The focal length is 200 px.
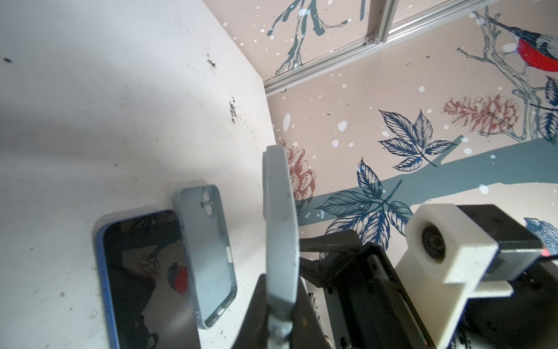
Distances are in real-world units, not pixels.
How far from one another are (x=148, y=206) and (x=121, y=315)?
0.271 ft

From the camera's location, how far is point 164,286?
17.8cm

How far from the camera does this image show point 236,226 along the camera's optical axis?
32.9 cm

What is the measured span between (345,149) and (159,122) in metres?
0.575

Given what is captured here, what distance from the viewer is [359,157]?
651 millimetres

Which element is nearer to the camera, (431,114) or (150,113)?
(150,113)

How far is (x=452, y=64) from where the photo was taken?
589 mm

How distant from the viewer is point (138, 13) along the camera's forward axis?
23.8 cm

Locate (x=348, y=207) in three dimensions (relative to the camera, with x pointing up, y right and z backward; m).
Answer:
(-0.115, 0.236, -0.654)

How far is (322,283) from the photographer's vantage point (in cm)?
19.4

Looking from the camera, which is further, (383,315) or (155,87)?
(155,87)

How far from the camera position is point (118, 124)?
0.182 m

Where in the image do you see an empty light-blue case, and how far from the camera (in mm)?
[208,247], 254 mm

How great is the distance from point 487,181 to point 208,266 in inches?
28.64

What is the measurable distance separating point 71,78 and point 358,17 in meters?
0.675

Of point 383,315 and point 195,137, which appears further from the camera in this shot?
point 195,137

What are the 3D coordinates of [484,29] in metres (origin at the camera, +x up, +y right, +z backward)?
(0.388, 0.607, -0.573)

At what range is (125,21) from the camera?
0.710 feet
